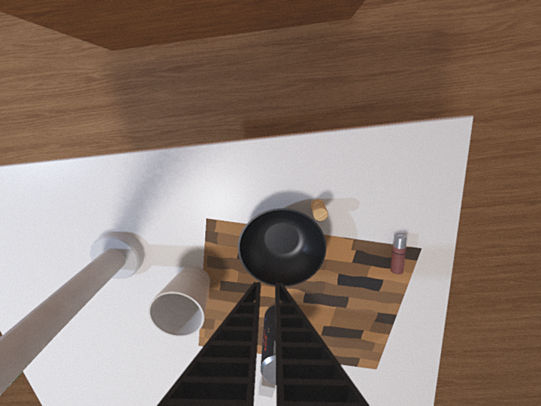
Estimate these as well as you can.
In the actual world, the cup seen at (179, 307) is how far from the bowl seen at (282, 246)? Measure in centimetres.
21.6 centimeters
Using depth, how far is the cylinder seen at (319, 210) from the battery seen at (398, 253)? Measure in centimetres.
16.8 centimeters
depth of pixel (76, 283)
Measure in centimetres.
37.6 centimeters
